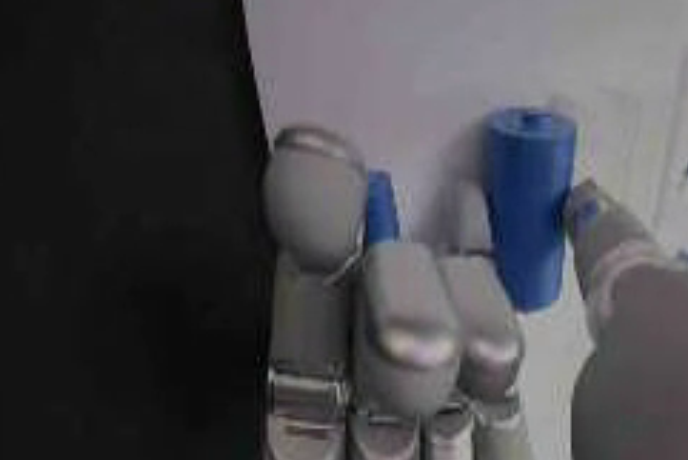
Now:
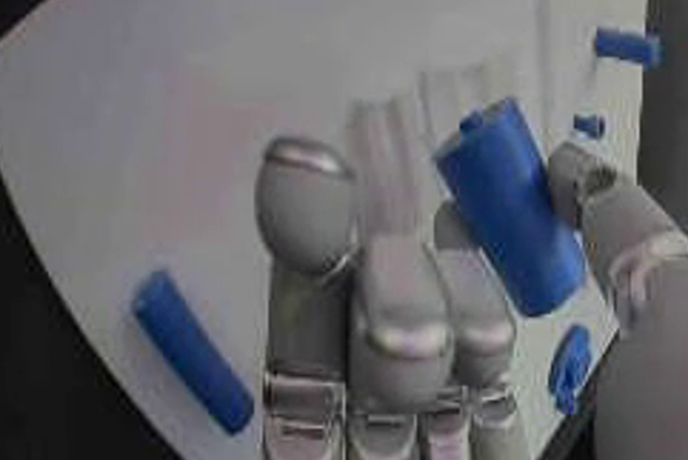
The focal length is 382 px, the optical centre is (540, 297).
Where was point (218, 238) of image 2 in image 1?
[413, 169]
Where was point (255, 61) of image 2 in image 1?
[480, 27]
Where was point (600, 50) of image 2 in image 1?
out of view
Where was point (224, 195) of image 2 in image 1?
[428, 132]
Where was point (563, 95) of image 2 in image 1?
[682, 142]
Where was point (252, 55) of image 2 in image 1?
[479, 21]
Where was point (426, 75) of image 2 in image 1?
[595, 92]
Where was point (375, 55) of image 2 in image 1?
[565, 61]
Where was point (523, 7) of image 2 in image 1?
[669, 56]
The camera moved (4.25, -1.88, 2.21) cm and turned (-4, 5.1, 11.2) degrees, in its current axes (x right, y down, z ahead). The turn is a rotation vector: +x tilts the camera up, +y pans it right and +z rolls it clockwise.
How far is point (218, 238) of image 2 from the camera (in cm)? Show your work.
Same point in image 1: (413, 169)
Lens distortion: too large to triangulate
Estimated depth ~ 9.8 cm
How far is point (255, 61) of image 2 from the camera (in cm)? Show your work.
Same point in image 1: (480, 27)
Lens distortion: too large to triangulate
Estimated depth ~ 9.2 cm
